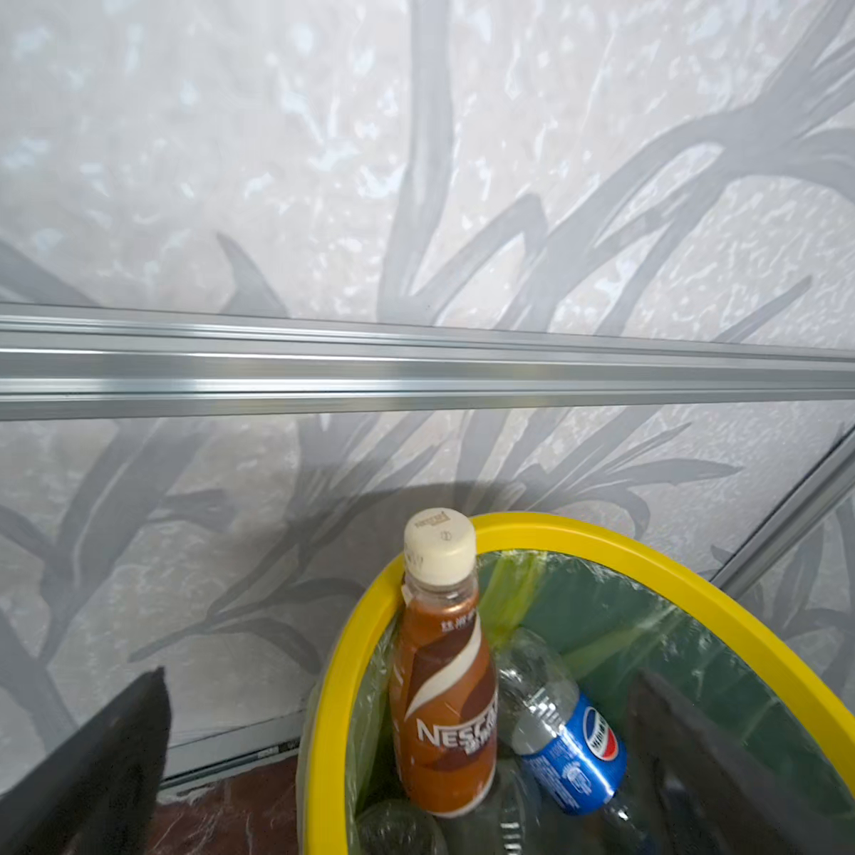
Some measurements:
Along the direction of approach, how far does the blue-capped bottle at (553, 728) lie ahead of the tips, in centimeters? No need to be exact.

12 cm

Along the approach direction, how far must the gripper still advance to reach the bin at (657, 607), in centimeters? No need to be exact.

15 cm

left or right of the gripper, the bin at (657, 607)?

right

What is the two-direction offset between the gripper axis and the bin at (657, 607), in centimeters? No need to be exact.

16 cm right, then 14 cm down

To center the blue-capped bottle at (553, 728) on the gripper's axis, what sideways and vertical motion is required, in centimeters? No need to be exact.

10 cm right, then 19 cm down

